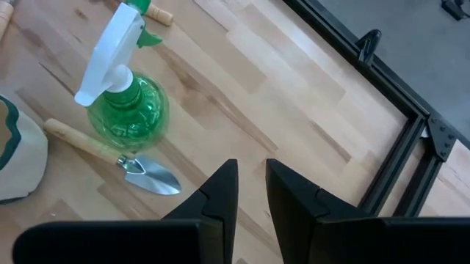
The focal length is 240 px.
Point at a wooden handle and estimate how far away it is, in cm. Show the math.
Location: (82, 141)
Edges: (44, 122), (117, 158)
Size in the image = sqrt((117 - 44)^2 + (158 - 122)^2) = 81 px
Real size: about 9.0 cm
Depth = focal length * real size / size in the image = 240 * 9.0 / 81 = 26.7 cm
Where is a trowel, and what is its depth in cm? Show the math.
Location: (147, 175)
Edges: (43, 126), (180, 188)
Size in the image = sqrt((180 - 43)^2 + (188 - 126)^2) = 150 px
Real size: about 17.3 cm
Depth = focal length * real size / size in the image = 240 * 17.3 / 150 = 27.7 cm
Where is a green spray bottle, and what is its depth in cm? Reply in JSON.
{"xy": [123, 98], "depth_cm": 21.5}
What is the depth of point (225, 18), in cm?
38.8
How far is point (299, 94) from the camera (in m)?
0.382
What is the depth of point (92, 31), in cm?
33.1
